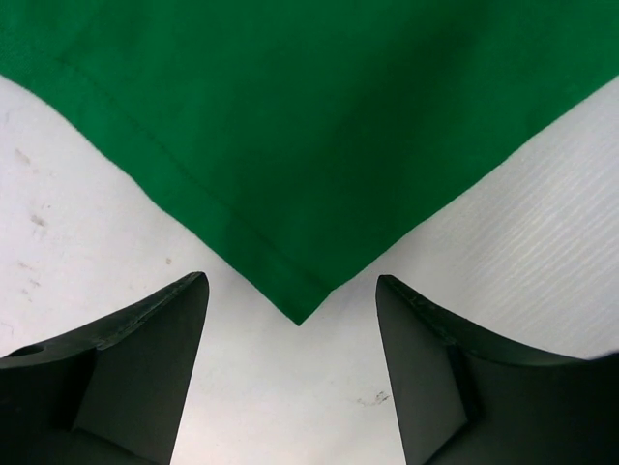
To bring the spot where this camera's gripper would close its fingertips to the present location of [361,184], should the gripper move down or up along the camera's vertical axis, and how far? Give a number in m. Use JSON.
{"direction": "up", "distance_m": 0.038}

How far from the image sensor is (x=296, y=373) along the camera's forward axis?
19.9 cm

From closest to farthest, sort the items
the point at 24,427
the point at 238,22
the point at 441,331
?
the point at 24,427 → the point at 441,331 → the point at 238,22

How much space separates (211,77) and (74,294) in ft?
0.43

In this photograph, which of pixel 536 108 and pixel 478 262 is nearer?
pixel 536 108

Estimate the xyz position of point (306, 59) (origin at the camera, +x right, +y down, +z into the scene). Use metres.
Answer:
(0.000, -0.062, 0.130)

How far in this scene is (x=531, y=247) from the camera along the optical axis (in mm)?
154

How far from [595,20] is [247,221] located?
13.8cm

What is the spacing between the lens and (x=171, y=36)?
0.13 metres

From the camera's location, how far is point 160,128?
0.15 m

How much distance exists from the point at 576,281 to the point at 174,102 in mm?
180

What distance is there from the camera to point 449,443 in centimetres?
7.9

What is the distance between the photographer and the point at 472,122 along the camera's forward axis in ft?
0.44

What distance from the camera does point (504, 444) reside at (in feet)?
0.20

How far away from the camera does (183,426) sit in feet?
0.75

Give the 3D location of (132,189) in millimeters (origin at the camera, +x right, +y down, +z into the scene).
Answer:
(-74, -21, 161)

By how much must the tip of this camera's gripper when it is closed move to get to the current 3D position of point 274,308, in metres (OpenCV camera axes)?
(-0.010, 0.017, 0.032)

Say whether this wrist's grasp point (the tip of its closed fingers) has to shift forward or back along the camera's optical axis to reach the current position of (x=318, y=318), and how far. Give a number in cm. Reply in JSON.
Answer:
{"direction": "forward", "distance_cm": 3.2}

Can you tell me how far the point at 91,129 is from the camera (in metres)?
0.15

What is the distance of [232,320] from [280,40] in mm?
126

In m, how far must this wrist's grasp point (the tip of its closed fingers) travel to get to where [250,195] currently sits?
0.04

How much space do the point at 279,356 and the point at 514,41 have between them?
166 millimetres

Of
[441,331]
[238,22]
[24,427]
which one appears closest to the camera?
[24,427]

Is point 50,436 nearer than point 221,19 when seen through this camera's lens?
Yes

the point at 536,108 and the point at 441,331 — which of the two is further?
the point at 536,108

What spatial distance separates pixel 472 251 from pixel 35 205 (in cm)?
19.4

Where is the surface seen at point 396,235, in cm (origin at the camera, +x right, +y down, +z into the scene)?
(3.8, -0.1, 15.8)
